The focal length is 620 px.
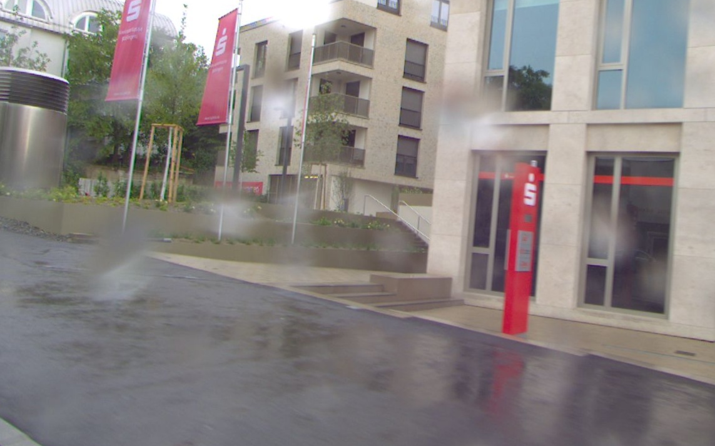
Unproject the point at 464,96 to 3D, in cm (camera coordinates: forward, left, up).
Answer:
(1420, -252, 285)

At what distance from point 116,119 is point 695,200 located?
4212cm

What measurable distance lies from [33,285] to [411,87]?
3158 cm

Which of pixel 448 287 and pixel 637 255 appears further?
pixel 448 287

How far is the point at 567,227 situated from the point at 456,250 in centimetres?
272

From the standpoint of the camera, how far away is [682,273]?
36.2 ft

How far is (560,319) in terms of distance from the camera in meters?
12.4

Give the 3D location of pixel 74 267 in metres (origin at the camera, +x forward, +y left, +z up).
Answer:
(9.93, 4.12, -0.63)

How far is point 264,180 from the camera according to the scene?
40.9 meters

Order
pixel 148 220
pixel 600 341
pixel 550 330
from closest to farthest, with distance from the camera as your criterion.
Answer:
pixel 600 341 < pixel 550 330 < pixel 148 220

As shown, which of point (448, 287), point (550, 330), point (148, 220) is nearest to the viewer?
point (550, 330)

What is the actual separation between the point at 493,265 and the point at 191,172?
3908cm

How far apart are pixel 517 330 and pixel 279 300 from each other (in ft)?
12.0

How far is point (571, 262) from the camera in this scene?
40.6 feet

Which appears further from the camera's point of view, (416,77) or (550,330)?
(416,77)

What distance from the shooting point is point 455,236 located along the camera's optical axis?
14.1m

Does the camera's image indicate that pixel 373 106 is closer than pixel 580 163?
No

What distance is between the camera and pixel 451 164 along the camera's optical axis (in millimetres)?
14310

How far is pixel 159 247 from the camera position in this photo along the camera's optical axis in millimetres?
14204

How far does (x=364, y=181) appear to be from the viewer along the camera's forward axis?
36.8 meters

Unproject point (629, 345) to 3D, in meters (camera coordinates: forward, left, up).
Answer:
(10.04, -4.65, -2.04)

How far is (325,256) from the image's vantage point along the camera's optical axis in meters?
18.5

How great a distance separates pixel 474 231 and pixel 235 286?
20.8 feet
